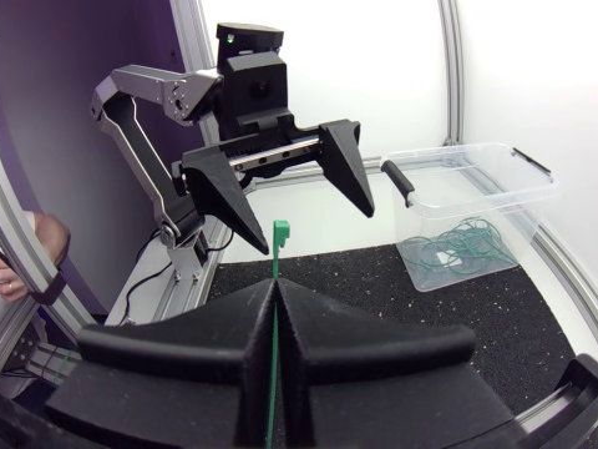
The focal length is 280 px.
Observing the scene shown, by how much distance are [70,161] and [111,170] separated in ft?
1.24

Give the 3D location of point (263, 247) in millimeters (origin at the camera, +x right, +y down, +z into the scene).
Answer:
(-20, 13, 163)

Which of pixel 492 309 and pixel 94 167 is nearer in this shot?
pixel 492 309

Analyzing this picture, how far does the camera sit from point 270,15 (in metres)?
0.61

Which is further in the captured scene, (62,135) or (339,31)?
(62,135)

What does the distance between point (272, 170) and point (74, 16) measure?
1992 millimetres

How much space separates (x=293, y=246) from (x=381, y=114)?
48.6cm

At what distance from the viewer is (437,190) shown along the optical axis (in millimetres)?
490

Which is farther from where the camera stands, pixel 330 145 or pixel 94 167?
pixel 94 167

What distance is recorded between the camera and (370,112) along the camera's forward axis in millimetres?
770

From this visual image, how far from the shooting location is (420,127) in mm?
790

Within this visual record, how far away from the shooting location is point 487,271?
414mm

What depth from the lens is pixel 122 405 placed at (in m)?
0.03

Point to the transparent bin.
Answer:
[510, 213]

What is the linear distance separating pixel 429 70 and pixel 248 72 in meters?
0.75

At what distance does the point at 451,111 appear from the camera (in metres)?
0.73

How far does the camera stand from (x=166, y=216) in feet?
1.48

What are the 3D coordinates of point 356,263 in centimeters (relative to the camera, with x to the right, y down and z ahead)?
(10.6, 7.2, 50.9)
